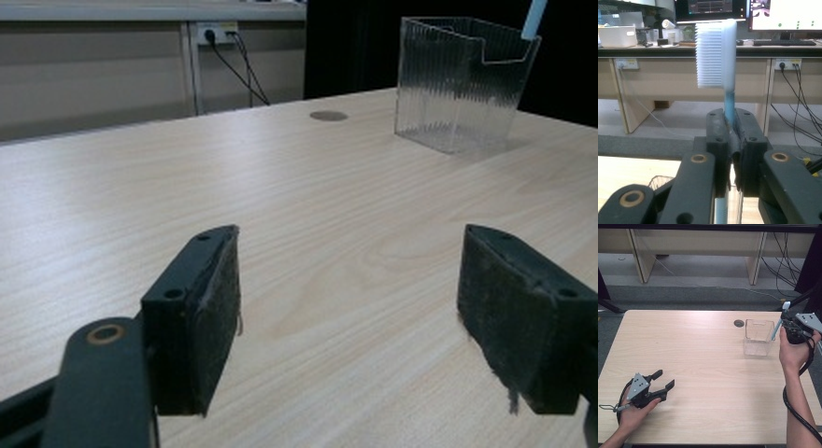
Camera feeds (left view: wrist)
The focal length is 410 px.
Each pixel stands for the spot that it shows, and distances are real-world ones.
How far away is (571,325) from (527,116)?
22.42 inches

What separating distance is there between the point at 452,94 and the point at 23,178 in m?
0.367

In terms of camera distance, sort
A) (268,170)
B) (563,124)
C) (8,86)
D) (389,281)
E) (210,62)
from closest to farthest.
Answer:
(389,281) → (268,170) → (563,124) → (8,86) → (210,62)

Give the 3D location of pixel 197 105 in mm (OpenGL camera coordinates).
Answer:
(-423, 496, -1714)

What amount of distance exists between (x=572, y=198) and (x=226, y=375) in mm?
307

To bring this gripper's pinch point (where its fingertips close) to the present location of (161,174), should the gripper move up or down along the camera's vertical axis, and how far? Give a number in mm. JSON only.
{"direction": "up", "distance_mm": 48}

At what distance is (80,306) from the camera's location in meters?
0.196

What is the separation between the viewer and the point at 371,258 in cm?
23.6

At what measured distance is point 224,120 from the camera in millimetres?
480

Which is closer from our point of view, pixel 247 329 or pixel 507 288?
pixel 507 288

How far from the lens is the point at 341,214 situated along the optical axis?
284 mm

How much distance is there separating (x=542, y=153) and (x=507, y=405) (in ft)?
1.118

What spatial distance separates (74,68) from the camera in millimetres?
1425

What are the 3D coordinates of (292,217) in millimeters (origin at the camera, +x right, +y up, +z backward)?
(-4, 5, -277)

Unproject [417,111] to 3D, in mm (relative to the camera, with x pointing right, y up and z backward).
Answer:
(121, 115, -407)

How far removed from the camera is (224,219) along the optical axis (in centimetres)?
27.3

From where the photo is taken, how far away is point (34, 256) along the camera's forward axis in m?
0.231

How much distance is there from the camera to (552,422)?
14.4 cm

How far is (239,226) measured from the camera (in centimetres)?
26.5

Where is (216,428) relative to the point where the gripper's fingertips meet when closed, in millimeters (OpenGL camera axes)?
(-44, -64, -29)

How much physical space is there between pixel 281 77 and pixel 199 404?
1935 mm

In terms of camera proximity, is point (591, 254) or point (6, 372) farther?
point (591, 254)

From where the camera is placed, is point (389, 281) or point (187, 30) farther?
point (187, 30)

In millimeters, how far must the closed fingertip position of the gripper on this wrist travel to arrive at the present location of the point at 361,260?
124

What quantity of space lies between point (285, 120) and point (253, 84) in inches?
55.78

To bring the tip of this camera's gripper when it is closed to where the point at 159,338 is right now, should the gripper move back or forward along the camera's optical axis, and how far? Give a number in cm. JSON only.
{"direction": "back", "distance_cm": 4.4}

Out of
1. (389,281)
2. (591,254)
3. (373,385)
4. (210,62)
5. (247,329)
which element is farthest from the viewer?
(210,62)
